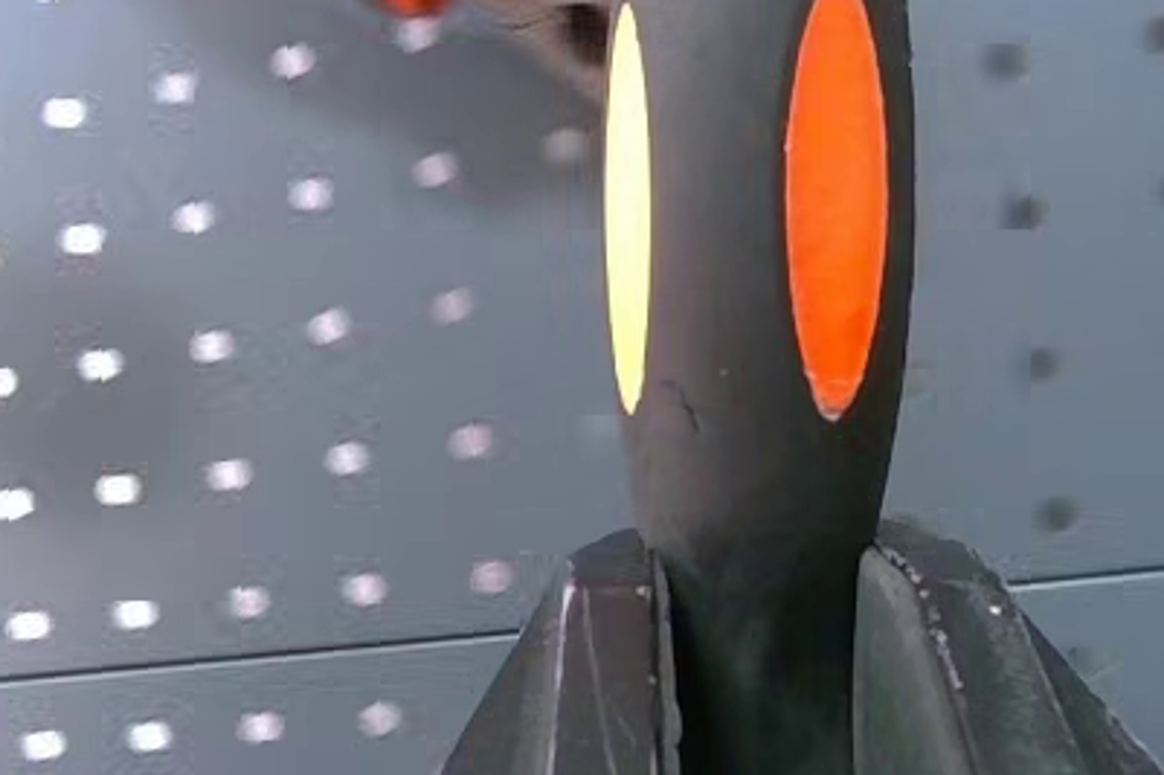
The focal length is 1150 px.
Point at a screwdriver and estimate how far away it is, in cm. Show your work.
Pixel: (756, 320)
Edge pixels: (631, 464), (889, 464)
Span in the image = 889 - 631 = 258 px
True span ≈ 2.0 cm
Depth = focal length × true span / span in the image = 1150 × 2.0 / 258 = 8.9 cm
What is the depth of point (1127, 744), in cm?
7.1
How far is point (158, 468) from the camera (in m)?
0.208
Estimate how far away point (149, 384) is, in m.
0.206
